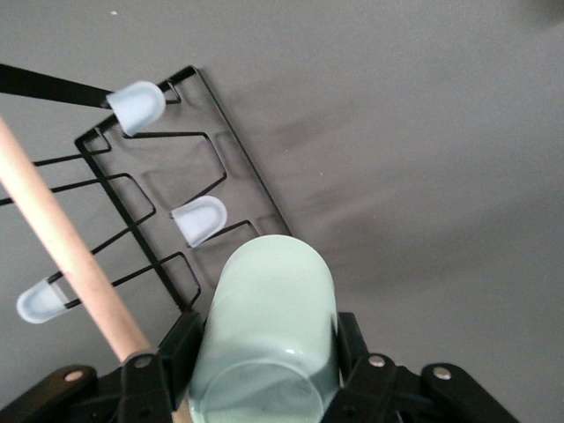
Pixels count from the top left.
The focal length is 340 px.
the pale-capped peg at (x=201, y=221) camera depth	6.8 inches
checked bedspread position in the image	no checked bedspread in this image
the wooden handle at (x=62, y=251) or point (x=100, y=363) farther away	point (x=100, y=363)
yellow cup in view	N
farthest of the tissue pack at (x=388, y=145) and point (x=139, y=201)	not in frame
